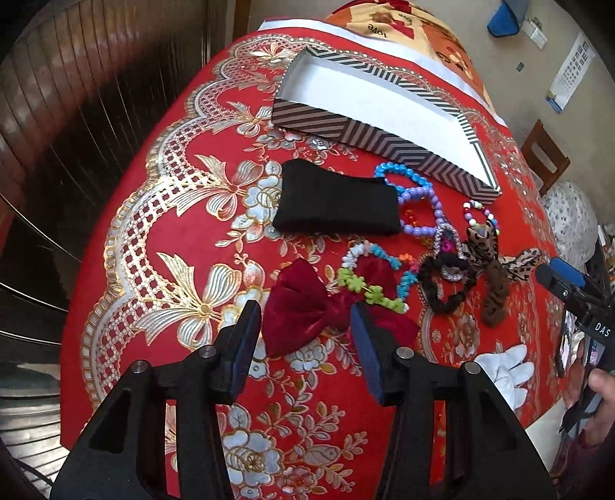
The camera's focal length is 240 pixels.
the black pouch located at x=334, y=204 - width:
0.048 m
measured distance the table located at x=162, y=239 to the dark red velvet bow located at x=304, y=308:
0.122 m
camera depth of the dark red velvet bow located at x=304, y=308:
0.150 m
